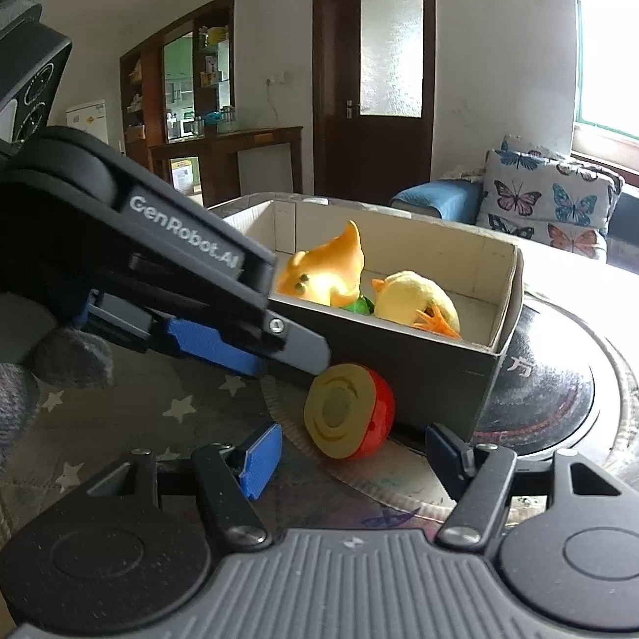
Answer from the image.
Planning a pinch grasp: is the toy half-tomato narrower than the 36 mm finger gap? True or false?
False
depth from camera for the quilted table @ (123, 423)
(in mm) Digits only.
213
